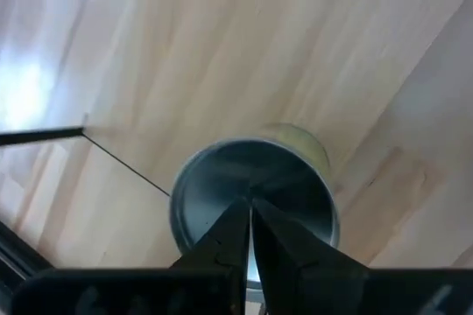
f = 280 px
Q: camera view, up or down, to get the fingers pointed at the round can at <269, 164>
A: Up.
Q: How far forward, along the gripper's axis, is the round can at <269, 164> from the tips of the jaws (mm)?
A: About 6 mm.
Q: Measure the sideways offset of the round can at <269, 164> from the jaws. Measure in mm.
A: Right 7 mm.
